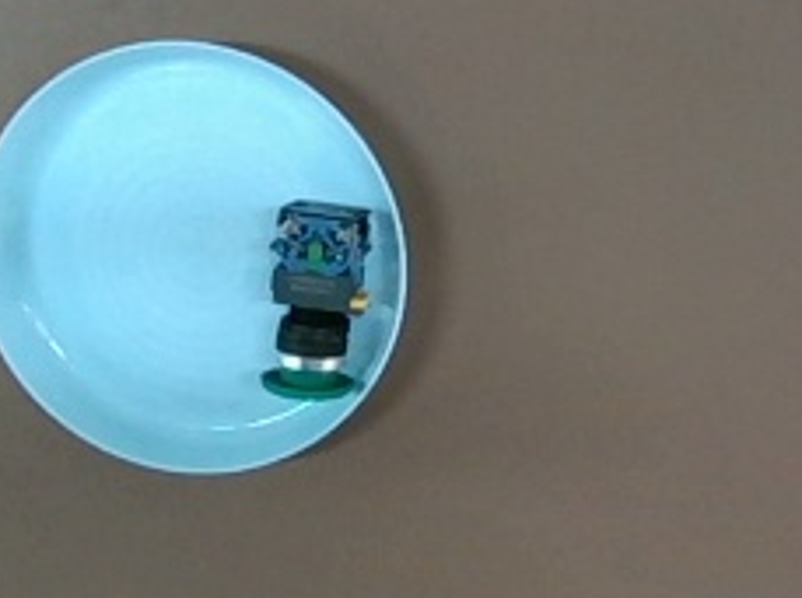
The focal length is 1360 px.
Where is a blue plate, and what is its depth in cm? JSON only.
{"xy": [138, 187], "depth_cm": 57.4}
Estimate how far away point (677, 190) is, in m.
0.562
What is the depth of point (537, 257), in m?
0.570
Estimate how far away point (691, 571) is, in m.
0.589
